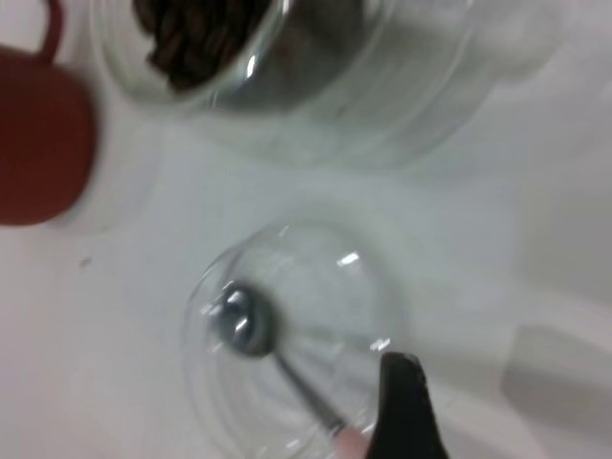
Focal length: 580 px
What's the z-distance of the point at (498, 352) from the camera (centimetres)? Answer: Around 17.0 centimetres.
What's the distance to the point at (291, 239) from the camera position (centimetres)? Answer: Close to 22.2 centimetres.
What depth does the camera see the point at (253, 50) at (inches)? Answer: 5.2 inches from the camera.
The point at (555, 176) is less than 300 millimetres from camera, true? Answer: Yep.
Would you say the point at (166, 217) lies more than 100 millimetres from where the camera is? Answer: Yep.
